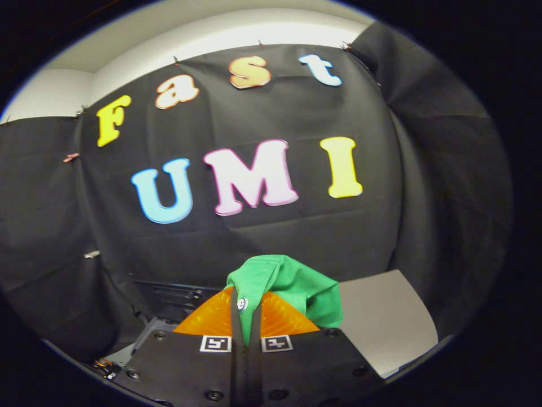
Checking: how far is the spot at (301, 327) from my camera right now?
Its depth is about 7.6 cm.

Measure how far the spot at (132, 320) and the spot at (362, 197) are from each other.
Looks like 176.9 cm.

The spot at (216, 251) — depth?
Its depth is about 80.1 cm.

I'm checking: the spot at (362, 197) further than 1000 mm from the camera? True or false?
false

